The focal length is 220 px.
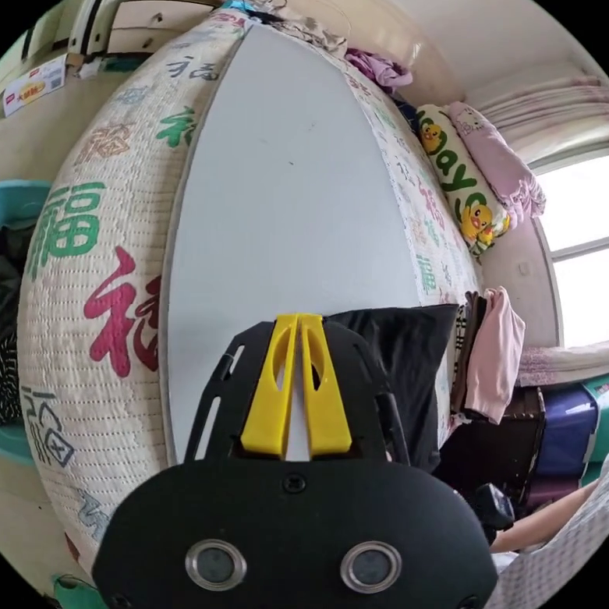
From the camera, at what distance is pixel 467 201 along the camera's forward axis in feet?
3.050

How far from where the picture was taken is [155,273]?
0.571ft

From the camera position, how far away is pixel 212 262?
195mm

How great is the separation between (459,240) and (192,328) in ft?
4.312

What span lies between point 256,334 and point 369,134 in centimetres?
70.3

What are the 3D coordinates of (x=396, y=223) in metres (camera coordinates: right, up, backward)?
(0.211, 0.186, -0.458)

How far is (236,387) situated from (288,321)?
0.154 feet

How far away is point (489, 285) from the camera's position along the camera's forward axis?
1.288m

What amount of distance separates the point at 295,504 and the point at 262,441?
0.024 m

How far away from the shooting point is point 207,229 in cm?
19.7

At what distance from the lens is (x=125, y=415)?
0.130 meters

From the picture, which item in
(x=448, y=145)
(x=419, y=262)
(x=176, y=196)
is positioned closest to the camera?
(x=176, y=196)

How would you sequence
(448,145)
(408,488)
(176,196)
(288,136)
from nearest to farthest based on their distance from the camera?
(408,488) < (176,196) < (288,136) < (448,145)

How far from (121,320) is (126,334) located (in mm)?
13

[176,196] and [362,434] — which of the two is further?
[176,196]

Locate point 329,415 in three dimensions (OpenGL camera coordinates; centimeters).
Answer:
(0.9, -3.7, -6.8)

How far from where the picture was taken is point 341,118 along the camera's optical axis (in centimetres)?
44.5

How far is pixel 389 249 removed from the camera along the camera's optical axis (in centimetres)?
40.7

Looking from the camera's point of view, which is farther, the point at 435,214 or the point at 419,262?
the point at 435,214

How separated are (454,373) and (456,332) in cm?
13.8

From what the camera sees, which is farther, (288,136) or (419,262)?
(419,262)

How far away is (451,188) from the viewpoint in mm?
992

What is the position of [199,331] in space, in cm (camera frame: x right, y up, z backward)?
(-9.1, -2.3, -17.5)
